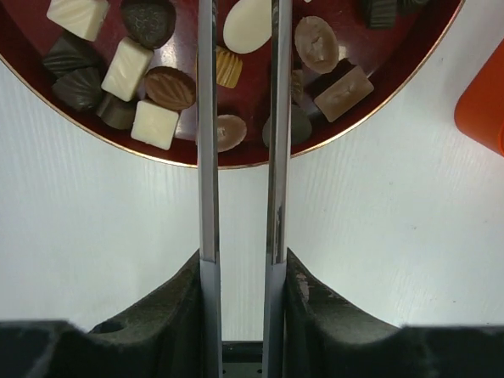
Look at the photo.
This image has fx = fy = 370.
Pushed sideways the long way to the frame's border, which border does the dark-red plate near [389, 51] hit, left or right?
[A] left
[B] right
A
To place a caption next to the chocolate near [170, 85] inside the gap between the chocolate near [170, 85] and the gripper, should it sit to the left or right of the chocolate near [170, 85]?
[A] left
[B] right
B
